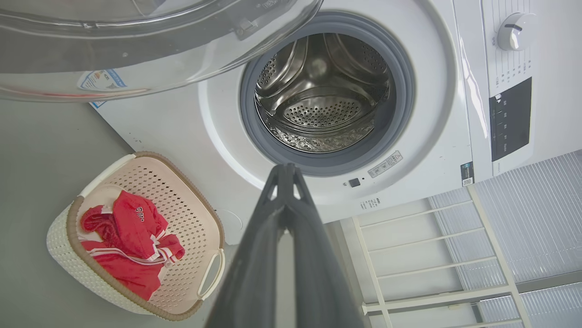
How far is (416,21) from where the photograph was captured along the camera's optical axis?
1.160ft

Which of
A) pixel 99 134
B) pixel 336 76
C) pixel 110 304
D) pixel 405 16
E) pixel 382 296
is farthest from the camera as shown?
pixel 382 296

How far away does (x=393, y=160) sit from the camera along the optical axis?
506mm

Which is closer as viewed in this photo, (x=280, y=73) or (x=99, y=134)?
(x=99, y=134)

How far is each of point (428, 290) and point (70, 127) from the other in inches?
88.91

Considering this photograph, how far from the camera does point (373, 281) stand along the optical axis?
1.899 m

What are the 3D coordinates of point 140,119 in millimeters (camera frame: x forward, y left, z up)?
(495, 331, 88)

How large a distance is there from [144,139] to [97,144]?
0.100 m

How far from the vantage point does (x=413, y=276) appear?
5.777ft

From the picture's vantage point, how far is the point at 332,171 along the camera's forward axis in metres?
0.543

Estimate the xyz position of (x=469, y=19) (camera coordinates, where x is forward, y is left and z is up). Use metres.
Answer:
(0.332, -0.281, 0.216)

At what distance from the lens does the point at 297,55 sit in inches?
29.68

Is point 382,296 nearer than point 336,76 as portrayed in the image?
No

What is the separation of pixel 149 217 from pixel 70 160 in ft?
0.639

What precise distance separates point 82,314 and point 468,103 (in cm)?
80.1

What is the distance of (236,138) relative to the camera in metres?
0.516

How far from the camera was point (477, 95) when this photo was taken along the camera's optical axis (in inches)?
15.51

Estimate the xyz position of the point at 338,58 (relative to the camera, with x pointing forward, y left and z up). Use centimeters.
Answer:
(74.0, -16.5, 32.9)

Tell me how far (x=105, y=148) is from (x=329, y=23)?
0.552m

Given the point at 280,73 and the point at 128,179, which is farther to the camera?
the point at 280,73

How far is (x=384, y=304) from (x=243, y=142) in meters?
2.016

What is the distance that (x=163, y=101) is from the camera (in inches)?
18.25

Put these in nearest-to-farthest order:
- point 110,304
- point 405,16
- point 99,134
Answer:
1. point 405,16
2. point 110,304
3. point 99,134
